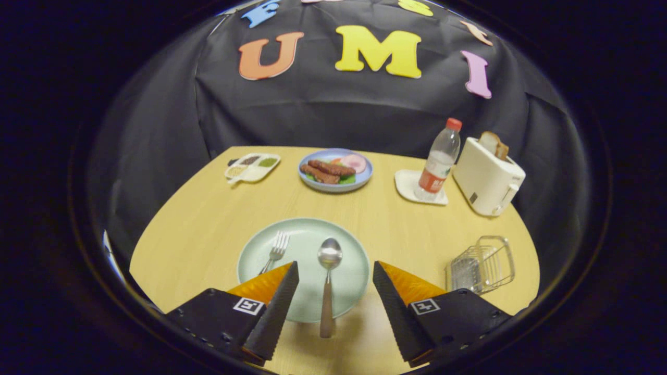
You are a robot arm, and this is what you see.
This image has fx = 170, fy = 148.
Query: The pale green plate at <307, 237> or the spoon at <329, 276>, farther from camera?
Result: pale green plate
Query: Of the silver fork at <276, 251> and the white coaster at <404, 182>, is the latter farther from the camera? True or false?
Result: True.
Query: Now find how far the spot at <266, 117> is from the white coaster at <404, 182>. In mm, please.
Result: 669
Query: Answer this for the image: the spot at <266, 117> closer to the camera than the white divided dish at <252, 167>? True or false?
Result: False.
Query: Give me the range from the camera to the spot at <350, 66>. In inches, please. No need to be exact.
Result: 19
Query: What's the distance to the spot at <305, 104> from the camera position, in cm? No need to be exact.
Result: 62
